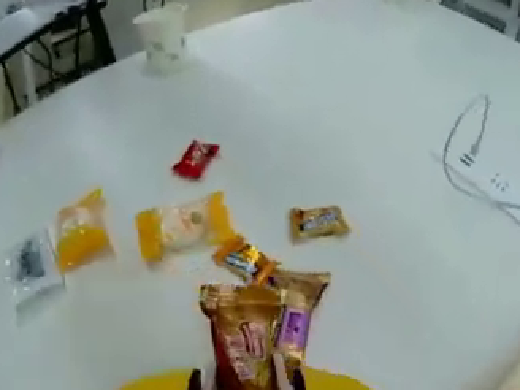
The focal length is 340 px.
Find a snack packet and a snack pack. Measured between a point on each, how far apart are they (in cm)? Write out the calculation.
Snack packet: at (198, 224), depth ≈ 24.8 cm
Snack pack: at (81, 237), depth ≈ 24.3 cm
Offset in the image plane ≈ 9.5 cm
Depth offset = 24.8 - 24.3 = 0.5 cm
Straight-line distance = sqrt(offset in the image plane^2 + depth offset^2) = sqrt(9.5^2 + 0.5^2) = 9.5 cm
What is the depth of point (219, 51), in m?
0.467
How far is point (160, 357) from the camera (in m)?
0.200
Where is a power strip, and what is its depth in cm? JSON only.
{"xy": [490, 184], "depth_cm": 26.9}
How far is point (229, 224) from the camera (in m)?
0.252
